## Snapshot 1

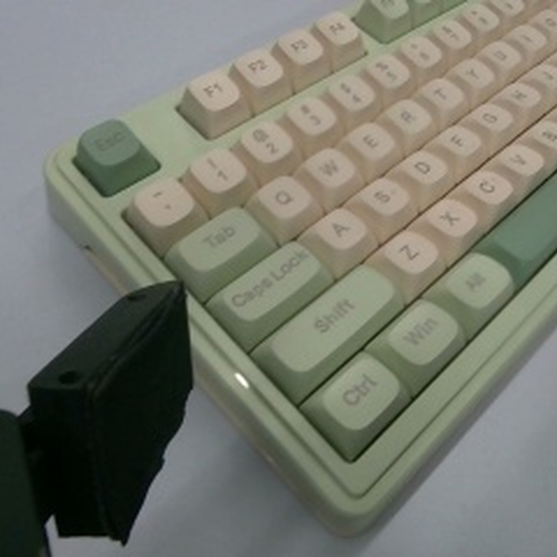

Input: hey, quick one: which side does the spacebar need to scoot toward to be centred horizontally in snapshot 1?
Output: Left.
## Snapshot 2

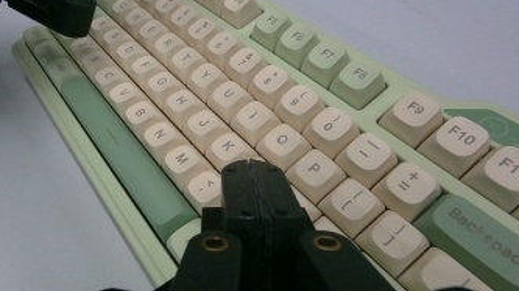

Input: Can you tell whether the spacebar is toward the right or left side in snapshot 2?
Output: Left.
